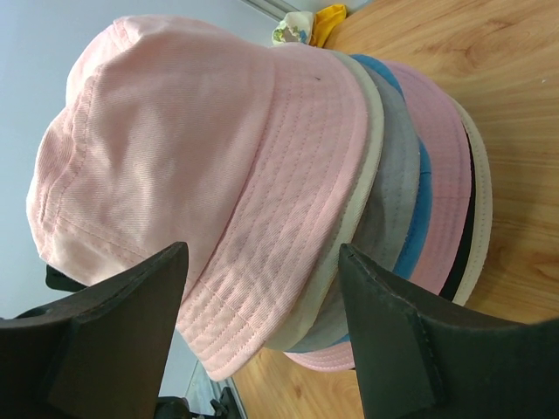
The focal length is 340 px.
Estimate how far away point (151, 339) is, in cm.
10.6
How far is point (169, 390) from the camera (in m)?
0.807
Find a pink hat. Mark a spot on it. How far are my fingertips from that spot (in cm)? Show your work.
Where the fingertips would meet: pixel (262, 252), depth ≈ 14.9 cm
Pink hat: pixel (203, 137), depth ≈ 15.7 cm
Forward = object depth − fingertip depth = 15.7 − 14.9 = 0.8 cm
Right of the fingertips ≈ -2.8 cm
Down from the fingertips ≈ -5.2 cm
Distance = √(forward² + right² + down²) = √(0.8² + (-2.8)² + (-5.2)²) = 6.0 cm
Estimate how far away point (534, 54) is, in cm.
28.1
